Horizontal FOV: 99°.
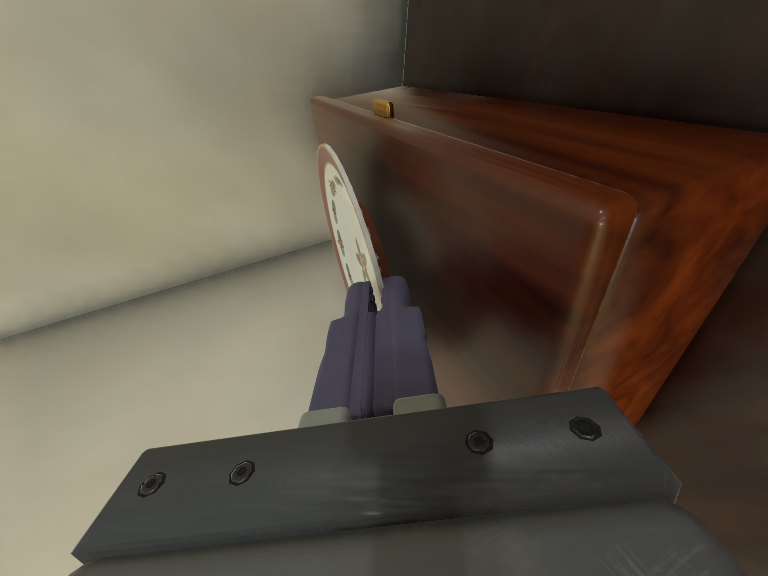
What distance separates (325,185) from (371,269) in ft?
0.251

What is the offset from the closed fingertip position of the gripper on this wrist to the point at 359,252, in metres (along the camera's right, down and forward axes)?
(-0.014, -0.030, 0.053)

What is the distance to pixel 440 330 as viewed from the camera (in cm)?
16.3

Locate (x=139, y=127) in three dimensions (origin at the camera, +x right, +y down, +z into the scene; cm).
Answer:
(-18.6, -12.2, 24.9)

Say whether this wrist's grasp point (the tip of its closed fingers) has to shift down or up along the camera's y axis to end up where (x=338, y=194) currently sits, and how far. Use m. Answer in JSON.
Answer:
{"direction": "up", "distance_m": 0.066}

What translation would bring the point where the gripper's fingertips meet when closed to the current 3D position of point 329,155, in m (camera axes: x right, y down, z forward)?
(-0.026, -0.073, 0.007)

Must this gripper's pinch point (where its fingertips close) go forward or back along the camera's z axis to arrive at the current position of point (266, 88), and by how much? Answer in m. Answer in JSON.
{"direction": "forward", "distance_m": 0.111}

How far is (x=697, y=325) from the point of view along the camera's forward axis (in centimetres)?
12.9

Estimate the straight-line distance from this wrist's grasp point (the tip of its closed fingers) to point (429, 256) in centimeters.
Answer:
3.2

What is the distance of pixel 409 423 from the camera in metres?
0.063

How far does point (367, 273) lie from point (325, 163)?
0.069 metres

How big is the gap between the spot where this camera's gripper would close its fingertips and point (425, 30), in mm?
209

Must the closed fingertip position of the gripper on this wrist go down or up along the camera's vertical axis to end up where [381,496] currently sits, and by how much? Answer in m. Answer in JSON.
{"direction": "down", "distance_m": 0.025}

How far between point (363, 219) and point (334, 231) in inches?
4.79

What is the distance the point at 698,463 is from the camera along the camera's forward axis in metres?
0.152

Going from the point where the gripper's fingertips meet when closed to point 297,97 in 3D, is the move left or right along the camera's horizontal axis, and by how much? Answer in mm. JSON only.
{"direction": "left", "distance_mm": 73}

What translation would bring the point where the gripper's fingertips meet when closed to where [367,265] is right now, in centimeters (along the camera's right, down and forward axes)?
(-0.9, -2.1, 3.9)

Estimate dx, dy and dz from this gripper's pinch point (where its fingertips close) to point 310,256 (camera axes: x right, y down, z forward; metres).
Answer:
(-0.091, -0.048, 0.258)

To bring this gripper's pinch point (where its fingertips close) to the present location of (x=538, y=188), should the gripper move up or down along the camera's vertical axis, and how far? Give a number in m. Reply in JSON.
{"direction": "up", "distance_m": 0.032}

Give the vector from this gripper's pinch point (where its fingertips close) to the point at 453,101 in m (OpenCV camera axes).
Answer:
(0.043, -0.120, 0.044)
